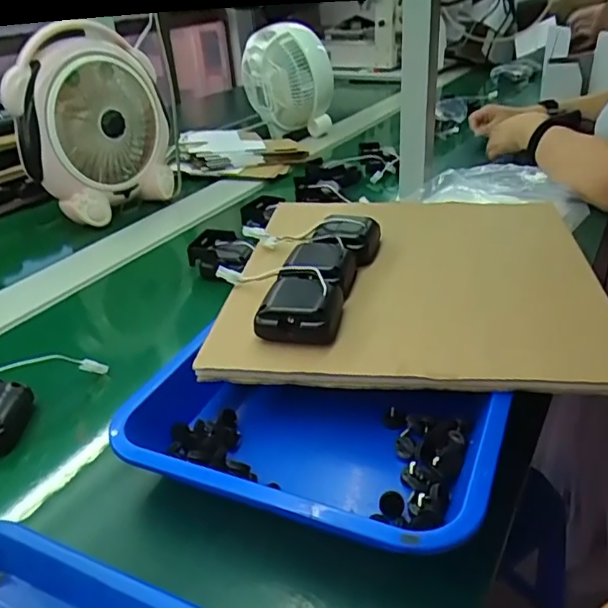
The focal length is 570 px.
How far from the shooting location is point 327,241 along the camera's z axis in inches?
22.48

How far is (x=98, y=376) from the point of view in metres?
0.558

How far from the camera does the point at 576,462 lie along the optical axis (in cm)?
108.9

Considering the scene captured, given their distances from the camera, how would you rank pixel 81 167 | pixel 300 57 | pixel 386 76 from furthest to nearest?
pixel 386 76 > pixel 300 57 > pixel 81 167

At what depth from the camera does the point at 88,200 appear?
2.794 feet

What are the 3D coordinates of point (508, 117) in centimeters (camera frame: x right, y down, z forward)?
(36.2, -33.0, 101.5)

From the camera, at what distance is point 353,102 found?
6.464 feet

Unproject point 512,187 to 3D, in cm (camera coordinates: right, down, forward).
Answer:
(29.6, -16.6, 81.5)

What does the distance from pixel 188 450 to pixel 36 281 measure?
0.664 m

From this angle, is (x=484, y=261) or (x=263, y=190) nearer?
(x=484, y=261)

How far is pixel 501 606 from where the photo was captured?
0.902 m

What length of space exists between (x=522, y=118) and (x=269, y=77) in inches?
19.91

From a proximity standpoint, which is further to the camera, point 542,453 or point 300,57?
point 300,57

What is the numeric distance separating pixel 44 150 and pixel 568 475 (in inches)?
42.07

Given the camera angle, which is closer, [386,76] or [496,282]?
[496,282]

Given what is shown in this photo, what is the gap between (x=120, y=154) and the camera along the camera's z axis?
0.893 metres

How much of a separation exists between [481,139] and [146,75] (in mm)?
647

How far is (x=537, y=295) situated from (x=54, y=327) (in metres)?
0.747

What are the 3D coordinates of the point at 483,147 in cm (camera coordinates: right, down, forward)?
(36.9, -32.2, 118.3)

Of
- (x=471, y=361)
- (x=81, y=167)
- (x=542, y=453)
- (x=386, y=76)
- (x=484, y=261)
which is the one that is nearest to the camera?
(x=484, y=261)

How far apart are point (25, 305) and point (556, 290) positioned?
846 mm

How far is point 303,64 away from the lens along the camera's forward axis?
1.196 metres

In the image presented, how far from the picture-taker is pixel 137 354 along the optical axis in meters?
1.076
